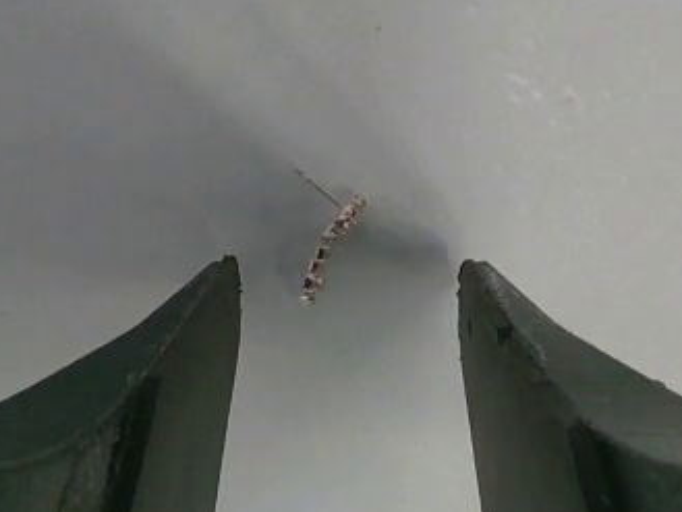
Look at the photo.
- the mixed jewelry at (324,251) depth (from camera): 15.5 cm
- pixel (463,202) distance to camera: 15.3 cm
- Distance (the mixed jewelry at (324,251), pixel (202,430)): 4.9 cm
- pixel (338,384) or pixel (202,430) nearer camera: Pixel (202,430)
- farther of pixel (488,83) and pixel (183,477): Pixel (488,83)
